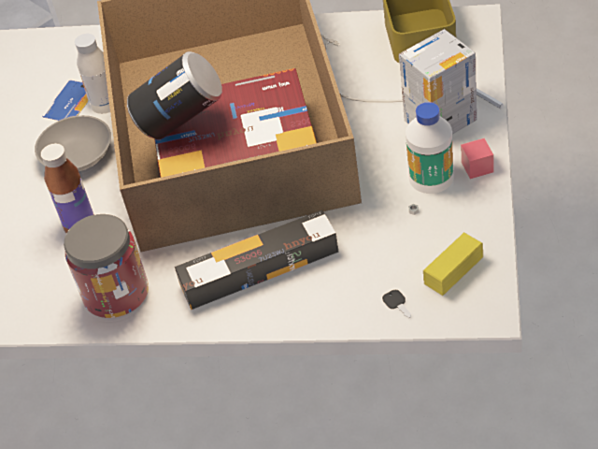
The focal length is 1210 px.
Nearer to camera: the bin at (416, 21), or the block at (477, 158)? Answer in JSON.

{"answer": "block"}

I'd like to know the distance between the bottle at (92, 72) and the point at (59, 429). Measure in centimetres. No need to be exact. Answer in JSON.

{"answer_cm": 74}

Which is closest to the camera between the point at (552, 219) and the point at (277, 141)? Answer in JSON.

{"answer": "point at (277, 141)"}

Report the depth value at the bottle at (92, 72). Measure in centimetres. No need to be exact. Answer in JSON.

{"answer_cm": 174}

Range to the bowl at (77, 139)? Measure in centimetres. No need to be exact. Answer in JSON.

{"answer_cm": 176}

